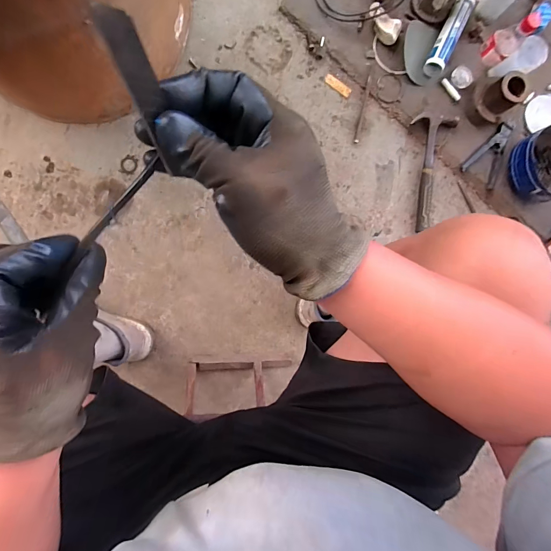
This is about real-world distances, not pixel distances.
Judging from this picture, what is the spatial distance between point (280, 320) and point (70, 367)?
669mm

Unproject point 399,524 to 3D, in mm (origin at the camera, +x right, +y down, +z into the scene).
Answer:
(87, 175, 236)

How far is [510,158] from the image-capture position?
38.06 inches

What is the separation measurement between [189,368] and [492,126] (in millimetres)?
1077

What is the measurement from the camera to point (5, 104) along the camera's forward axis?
790 millimetres

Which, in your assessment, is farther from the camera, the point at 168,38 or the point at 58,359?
the point at 168,38

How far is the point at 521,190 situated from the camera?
3.116 ft

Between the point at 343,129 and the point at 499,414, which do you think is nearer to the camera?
the point at 499,414

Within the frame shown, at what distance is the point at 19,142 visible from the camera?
80.1 cm

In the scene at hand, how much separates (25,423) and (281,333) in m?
0.68

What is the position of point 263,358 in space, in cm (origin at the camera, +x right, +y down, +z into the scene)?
(-3.1, 21.3, 84.7)

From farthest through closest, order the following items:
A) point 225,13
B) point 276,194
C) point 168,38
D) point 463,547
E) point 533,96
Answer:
point 533,96, point 225,13, point 168,38, point 463,547, point 276,194

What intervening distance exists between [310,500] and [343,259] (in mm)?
185

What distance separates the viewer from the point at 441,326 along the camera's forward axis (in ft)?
0.74

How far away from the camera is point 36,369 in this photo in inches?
8.03

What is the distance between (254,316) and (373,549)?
25.76 inches

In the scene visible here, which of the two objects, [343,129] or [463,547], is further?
[343,129]

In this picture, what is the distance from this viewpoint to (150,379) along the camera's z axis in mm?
823

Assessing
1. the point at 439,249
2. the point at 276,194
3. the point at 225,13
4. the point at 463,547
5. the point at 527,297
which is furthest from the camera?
the point at 225,13

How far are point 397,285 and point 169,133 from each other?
0.17 metres

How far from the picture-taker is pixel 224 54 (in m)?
0.86

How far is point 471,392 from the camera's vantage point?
23.9 centimetres

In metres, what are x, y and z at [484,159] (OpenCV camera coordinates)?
(0.620, -0.345, 0.980)
